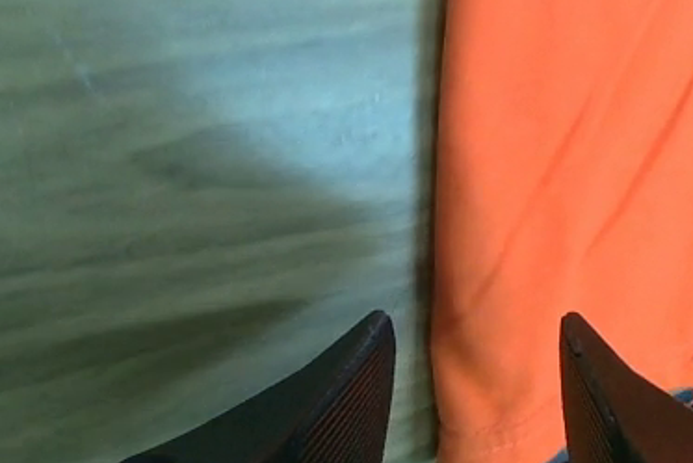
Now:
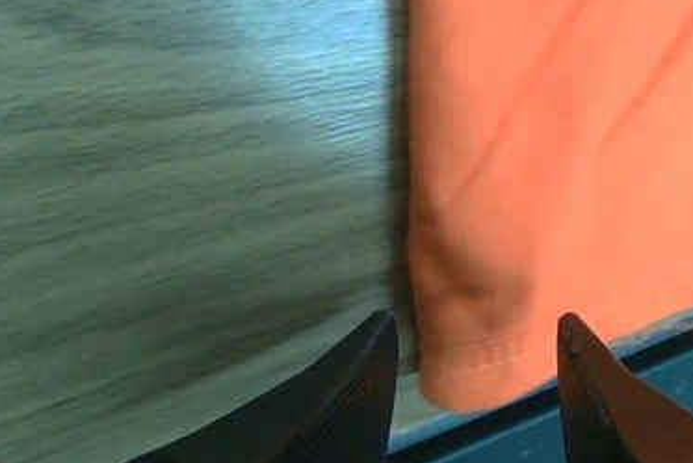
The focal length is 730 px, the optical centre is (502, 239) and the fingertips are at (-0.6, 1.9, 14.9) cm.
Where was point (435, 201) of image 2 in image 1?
[456, 307]
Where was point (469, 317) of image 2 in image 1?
[483, 405]
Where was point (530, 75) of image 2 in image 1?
[531, 198]
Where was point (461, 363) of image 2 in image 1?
[476, 446]
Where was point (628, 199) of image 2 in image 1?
[611, 298]
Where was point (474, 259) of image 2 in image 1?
[487, 354]
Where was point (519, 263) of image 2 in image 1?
[524, 356]
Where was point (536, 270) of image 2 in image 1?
[538, 362]
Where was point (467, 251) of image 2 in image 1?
[481, 348]
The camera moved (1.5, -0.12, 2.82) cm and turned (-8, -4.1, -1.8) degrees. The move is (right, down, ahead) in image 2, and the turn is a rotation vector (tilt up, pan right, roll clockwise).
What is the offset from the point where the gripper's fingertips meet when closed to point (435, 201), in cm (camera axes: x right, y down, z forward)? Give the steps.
Same point in image 1: (456, 307)
Lens distortion: small
Without the rotation = (456, 307) rotated by (8, 4.1, 1.8) degrees = (508, 204)
Shift in x = 508 - 435 = 73 px
Pixels from centre = 508 - 502 = 6 px
Depth = (focal length * move right - pixels from centre * move ahead) / shift = (730 * 1.5 - 6 * 2.82) / 73 = (1095 - 16.92) / 73 = 1078.08 / 73 = 14.8 cm
Right of the camera = (x - centre x) * depth / focal length = (435 - 502) * 14.8 / 730 = -1.4 cm
Down from the camera = (y - centre y) * depth / focal length = (201 - 239) * 14.8 / 730 = -0.8 cm
From the fingertips = (right, down, depth) - fingertips = (-1.4, -0.8, 14.8) - (-0.6, 1.9, 14.9) = (-0.8, -2.7, -0.1) cm
Is that point where the fingertips would close? no
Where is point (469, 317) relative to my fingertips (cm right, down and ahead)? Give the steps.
Same point in image 1: (483, 405)
Lens distortion: small
Without the rotation = (483, 405) rotated by (8, 4.1, 1.8) degrees = (532, 301)
Shift in x = 532 - 469 = 63 px
Pixels from centre = 532 - 502 = 30 px
Depth = (focal length * move right - pixels from centre * move ahead) / shift = (730 * 1.5 - 30 * 2.82) / 63 = (1095 - 84.6) / 63 = 1010.4 / 63 = 16.0 cm
Right of the camera = (x - centre x) * depth / focal length = (469 - 502) * 16.0 / 730 = -0.7 cm
Down from the camera = (y - centre y) * depth / focal length = (317 - 239) * 16.0 / 730 = 1.7 cm
From the fingertips = (right, down, depth) - fingertips = (-0.7, 1.7, 16.0) - (-0.6, 1.9, 14.9) = (-0.1, -0.2, 1.1) cm
Is that point where the fingertips would close? maybe
